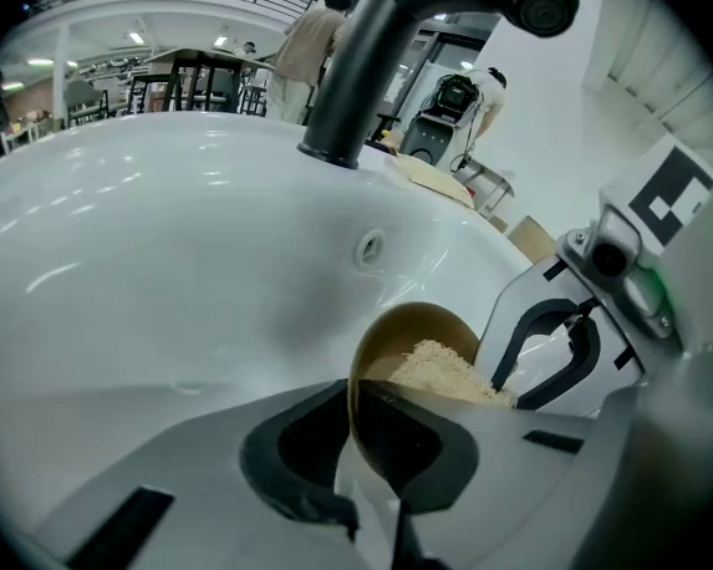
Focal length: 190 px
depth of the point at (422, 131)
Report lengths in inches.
44.9
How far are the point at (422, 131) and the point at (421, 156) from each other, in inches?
7.6
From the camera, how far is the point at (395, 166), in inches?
7.7
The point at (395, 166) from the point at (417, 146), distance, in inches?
56.7
